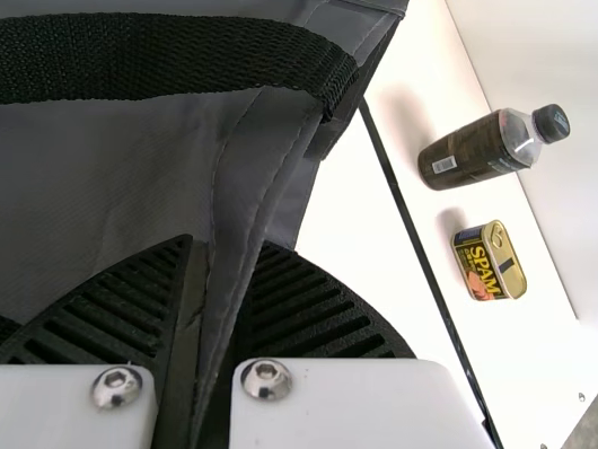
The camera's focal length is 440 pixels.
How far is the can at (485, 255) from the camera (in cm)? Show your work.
True size ~ 9.6 cm
Endpoints: (475, 227), (502, 298)
Size in the image = sqrt((502 - 475)**2 + (298 - 227)**2) = 76 px
Depth = focal length * true size / size in the image = 440 * 9.6 / 76 = 55.6 cm
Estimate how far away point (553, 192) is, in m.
0.70
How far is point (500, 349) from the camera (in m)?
0.59
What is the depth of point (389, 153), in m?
0.56
